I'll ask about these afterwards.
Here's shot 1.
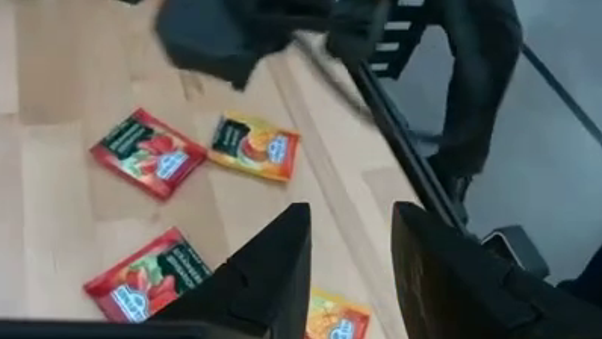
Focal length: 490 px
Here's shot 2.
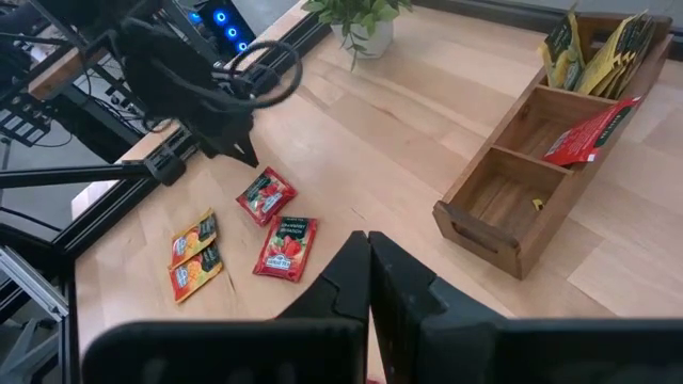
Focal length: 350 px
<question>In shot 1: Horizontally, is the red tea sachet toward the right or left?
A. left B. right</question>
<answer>A</answer>
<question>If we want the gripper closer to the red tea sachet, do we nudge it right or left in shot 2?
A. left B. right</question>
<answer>B</answer>
